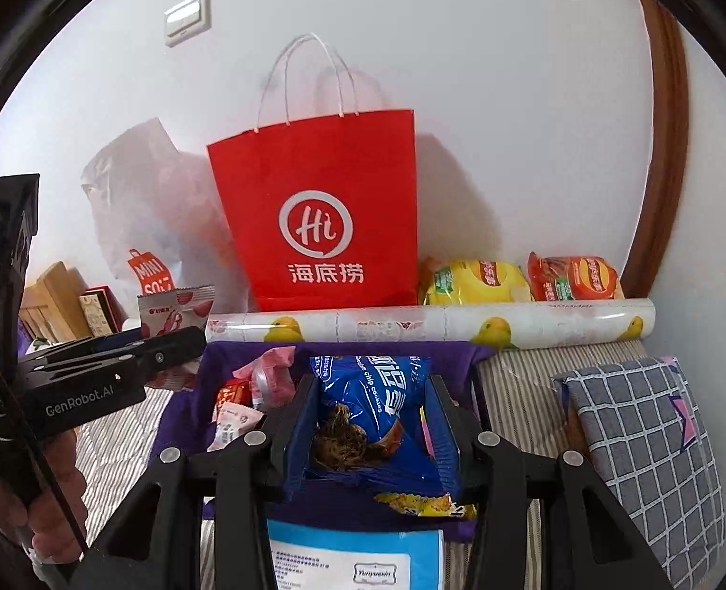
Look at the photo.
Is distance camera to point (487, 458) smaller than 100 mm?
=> Yes
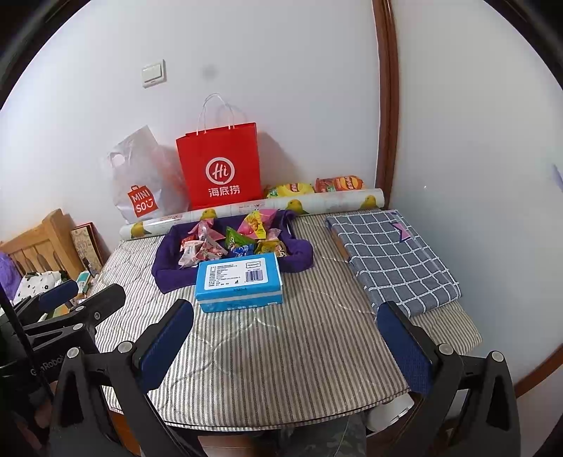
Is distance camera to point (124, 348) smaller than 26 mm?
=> No
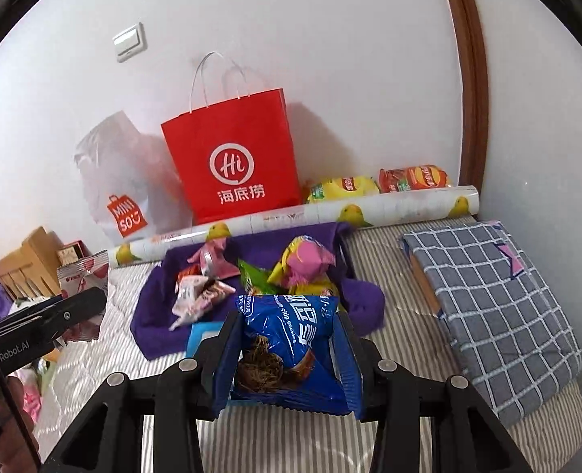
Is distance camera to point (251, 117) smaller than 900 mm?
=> Yes
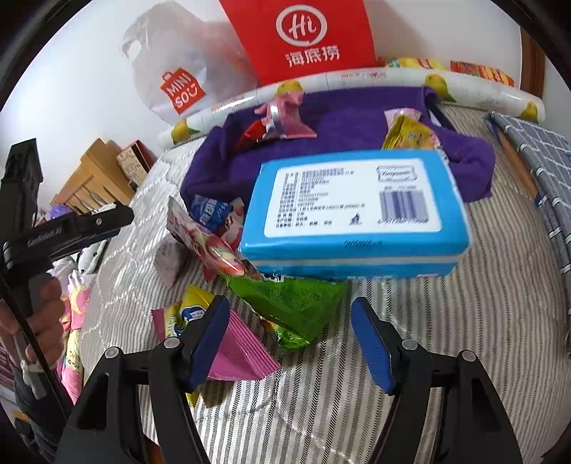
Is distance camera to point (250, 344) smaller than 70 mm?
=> No
